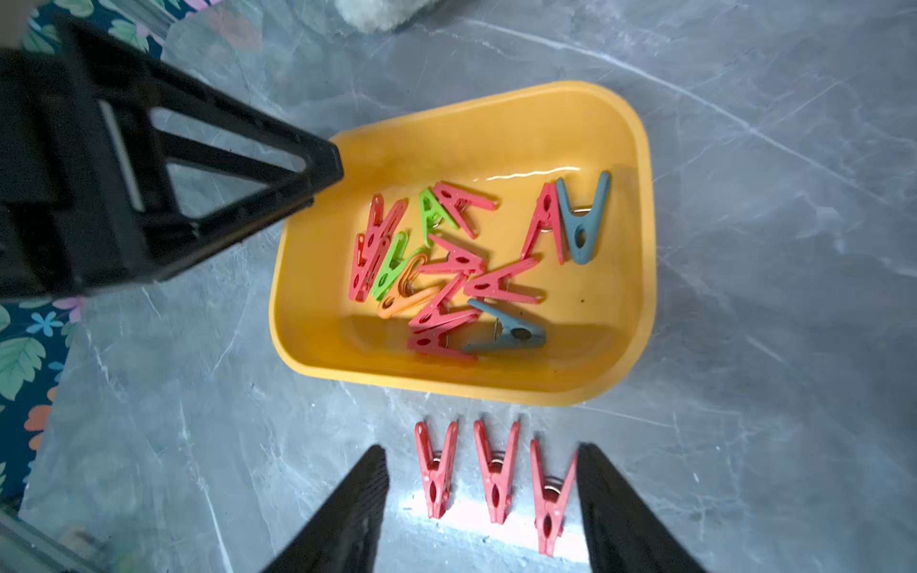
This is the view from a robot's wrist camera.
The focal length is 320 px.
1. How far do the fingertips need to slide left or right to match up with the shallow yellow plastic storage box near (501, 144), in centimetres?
2.0 cm to the right
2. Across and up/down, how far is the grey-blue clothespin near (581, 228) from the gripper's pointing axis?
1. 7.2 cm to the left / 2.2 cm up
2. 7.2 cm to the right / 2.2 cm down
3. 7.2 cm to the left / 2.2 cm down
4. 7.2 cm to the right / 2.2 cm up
4. 7.2 cm to the right / 2.2 cm up
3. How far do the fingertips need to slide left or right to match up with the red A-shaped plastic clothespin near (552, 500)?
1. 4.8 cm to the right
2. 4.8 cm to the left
1. 4.8 cm to the right
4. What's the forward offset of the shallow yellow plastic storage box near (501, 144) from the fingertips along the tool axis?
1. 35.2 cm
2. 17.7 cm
2. 17.7 cm
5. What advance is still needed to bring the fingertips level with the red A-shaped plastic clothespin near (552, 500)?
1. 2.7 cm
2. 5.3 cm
2. 5.3 cm
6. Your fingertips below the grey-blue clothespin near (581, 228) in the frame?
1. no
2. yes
2. yes
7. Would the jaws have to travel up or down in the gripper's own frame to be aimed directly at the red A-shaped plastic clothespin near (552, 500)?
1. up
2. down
2. down
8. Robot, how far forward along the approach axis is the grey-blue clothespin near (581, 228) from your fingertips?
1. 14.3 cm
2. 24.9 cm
1. 14.3 cm
